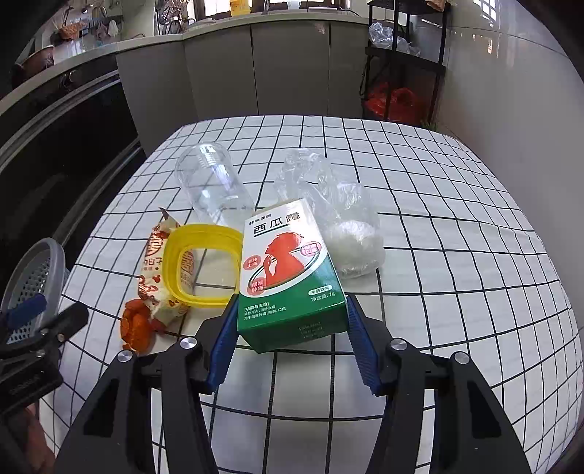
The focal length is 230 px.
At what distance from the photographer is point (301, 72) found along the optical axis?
2.674 ft

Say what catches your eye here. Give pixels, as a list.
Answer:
- tiled wall (511,73)

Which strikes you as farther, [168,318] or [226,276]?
[226,276]

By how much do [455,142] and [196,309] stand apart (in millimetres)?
563

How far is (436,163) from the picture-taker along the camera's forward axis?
30.0cm

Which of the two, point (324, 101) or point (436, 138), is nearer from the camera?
point (436, 138)

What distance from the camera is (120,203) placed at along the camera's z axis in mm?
264

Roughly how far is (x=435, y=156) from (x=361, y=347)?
0.383 meters

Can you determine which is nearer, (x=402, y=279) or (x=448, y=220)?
(x=402, y=279)

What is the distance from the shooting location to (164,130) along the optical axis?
756 mm

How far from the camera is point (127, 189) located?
0.287m

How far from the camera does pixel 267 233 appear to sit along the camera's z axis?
0.140 metres

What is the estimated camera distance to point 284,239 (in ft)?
0.432

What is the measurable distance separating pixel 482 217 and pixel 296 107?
1031mm

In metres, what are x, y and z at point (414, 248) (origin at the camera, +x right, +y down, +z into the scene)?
(0.116, 0.000, 0.194)

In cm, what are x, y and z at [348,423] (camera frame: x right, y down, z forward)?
(3.5, 11.2, 10.8)

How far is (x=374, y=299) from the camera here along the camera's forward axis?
165 mm

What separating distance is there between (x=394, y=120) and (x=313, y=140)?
53.0cm
